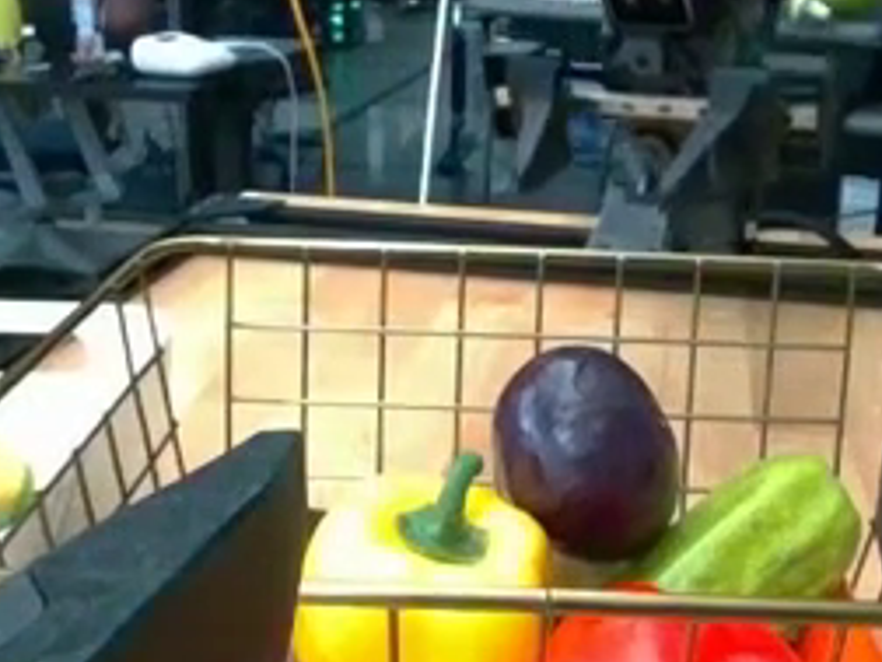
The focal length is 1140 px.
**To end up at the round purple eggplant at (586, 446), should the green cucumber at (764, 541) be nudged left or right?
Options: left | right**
left

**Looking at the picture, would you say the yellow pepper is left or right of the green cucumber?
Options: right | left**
left

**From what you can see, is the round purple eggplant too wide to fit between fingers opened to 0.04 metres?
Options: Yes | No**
Yes

